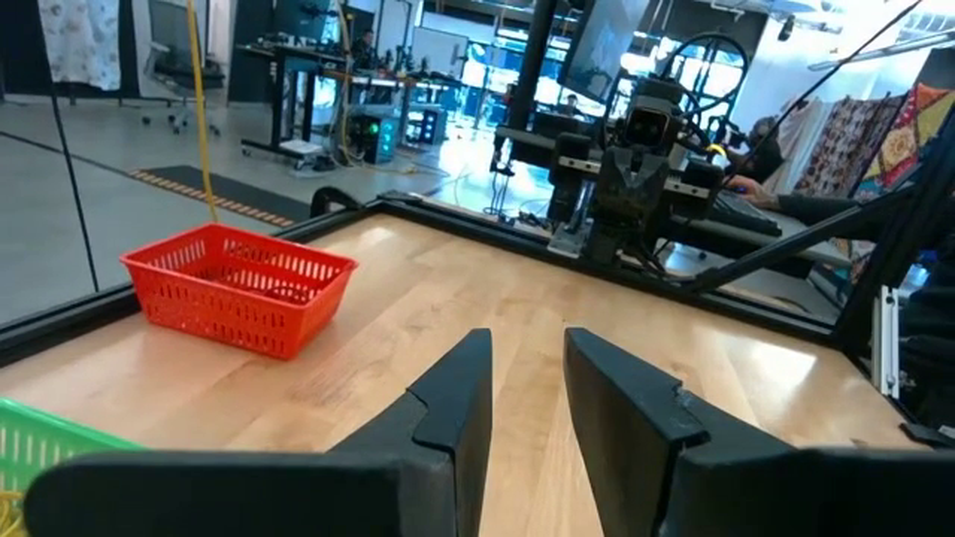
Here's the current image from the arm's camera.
The Euclidean distance from the gripper fingertips to the red basket located at [279, 276] is 16 inches.
Lining my fingers up with the green basket located at [41, 439] takes a sideways move of 8 inches to the left.
The green basket located at [41, 439] lies at roughly 8 inches from the camera.
